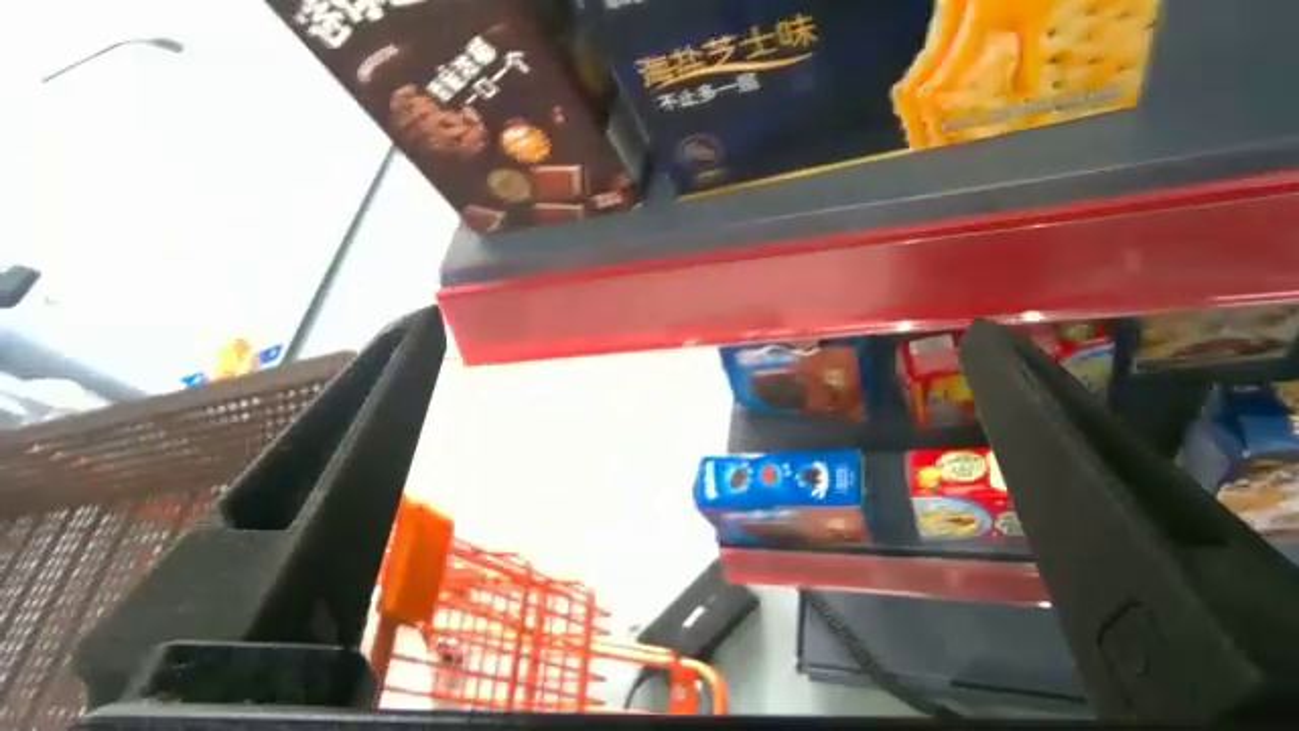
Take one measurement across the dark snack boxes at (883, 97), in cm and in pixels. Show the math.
Real size ≈ 14.7 cm
Opposite edges: (628, 97), (1137, 97)
Size in the image = 1137 − 628 = 509 px
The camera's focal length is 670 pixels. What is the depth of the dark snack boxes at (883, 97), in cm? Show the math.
Depth = focal length × real size ÷ size in the image = 670 × 14.7 ÷ 509 = 19.3 cm
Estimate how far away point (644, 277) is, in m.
0.246
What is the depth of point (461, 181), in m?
0.261
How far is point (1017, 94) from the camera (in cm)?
19.1
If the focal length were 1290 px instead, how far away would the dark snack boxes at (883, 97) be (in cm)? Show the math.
Depth = focal length × real size ÷ size in the image = 1290 × 14.7 ÷ 509 = 37.3 cm
